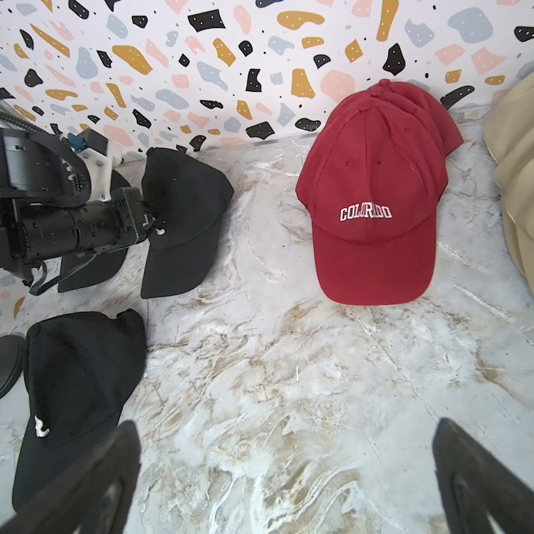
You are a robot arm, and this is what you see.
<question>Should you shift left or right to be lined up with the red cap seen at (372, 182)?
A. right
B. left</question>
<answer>A</answer>
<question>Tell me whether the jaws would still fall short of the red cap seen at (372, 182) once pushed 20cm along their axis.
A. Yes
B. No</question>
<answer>A</answer>
